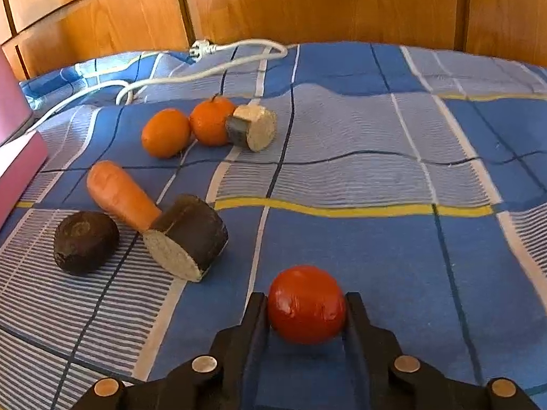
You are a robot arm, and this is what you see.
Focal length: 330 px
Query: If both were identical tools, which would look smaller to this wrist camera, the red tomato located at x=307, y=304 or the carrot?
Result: The carrot
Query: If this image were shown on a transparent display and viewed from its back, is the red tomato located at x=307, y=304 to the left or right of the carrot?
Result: Left
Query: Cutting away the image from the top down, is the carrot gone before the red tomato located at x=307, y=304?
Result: Yes
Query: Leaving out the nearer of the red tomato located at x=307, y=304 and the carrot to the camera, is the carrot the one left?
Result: Yes
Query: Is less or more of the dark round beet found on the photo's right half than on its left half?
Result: Less
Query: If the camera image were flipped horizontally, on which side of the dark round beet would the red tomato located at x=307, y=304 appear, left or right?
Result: Left
